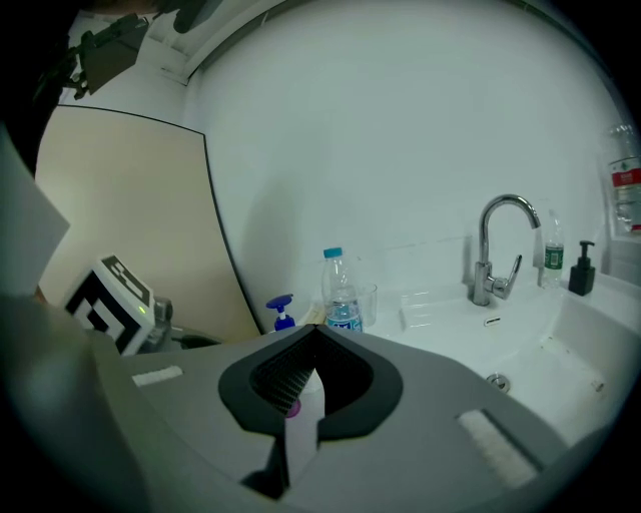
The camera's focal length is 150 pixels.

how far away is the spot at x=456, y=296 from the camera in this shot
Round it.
about 0.33 m

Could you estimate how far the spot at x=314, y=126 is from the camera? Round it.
about 0.42 m

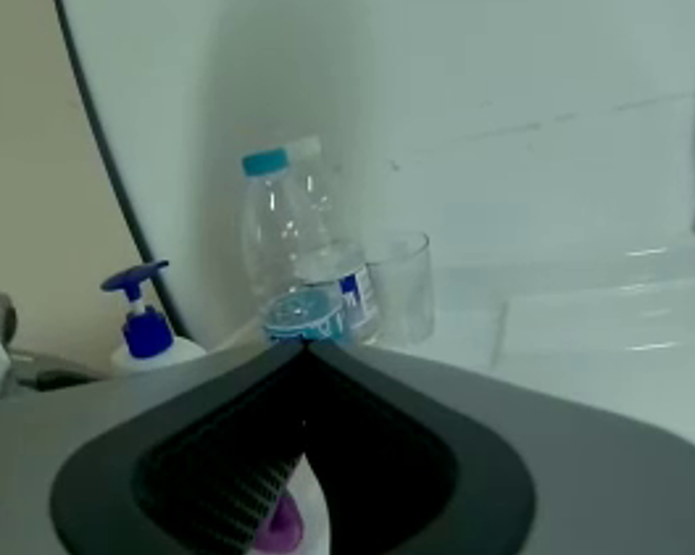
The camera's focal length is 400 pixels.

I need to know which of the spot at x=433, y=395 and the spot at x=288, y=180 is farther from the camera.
the spot at x=288, y=180

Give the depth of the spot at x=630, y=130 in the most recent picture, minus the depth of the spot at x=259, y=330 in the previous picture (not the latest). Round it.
-0.33 m

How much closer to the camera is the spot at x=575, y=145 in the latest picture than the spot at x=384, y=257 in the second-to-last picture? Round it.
0.07 m

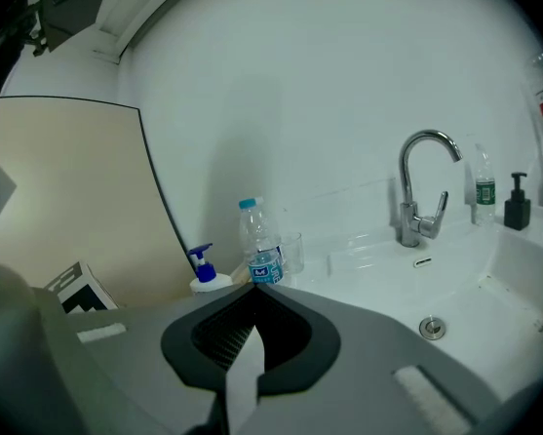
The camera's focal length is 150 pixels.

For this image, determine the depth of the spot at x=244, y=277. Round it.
about 0.35 m

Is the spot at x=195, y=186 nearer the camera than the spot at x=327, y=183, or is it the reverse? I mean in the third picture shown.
the spot at x=327, y=183

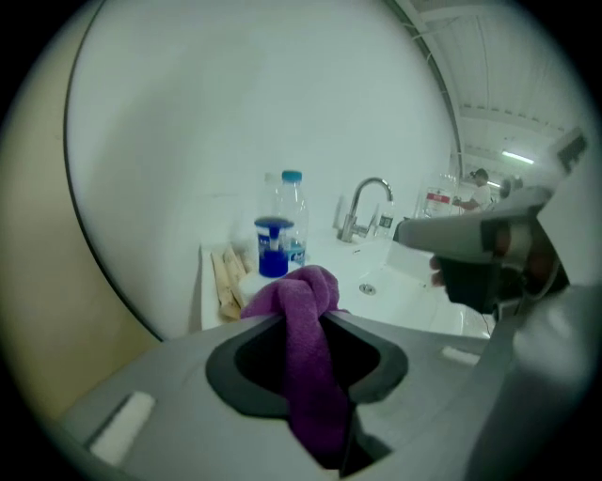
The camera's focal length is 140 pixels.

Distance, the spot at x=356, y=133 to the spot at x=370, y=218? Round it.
about 0.42 m

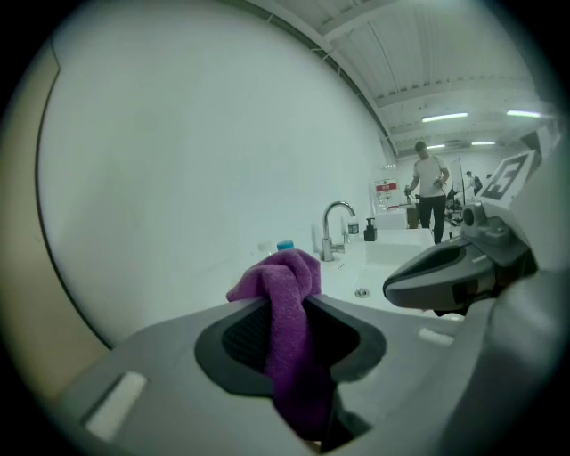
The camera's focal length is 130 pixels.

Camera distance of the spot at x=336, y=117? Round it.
about 0.86 m

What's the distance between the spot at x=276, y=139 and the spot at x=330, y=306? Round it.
about 0.58 m

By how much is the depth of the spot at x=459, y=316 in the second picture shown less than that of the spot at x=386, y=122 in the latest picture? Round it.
1.87 m

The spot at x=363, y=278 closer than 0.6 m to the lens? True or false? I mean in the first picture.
true

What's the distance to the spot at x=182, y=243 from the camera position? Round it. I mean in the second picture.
about 0.66 m

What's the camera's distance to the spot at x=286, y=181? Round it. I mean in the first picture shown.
about 0.48 m

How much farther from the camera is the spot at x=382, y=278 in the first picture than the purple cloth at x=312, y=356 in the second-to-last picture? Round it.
0.34 m

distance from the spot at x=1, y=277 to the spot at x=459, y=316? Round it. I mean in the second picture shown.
about 0.68 m

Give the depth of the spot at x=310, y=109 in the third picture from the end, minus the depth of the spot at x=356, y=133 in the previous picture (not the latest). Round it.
-0.11 m

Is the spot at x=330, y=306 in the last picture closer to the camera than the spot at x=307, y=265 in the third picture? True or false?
true

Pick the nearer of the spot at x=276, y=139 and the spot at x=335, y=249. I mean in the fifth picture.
the spot at x=276, y=139

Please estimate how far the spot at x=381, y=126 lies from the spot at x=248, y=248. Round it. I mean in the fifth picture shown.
about 4.23 m

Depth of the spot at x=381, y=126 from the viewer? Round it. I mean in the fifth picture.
about 2.51 m

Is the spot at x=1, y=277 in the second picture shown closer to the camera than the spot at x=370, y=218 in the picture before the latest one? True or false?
true

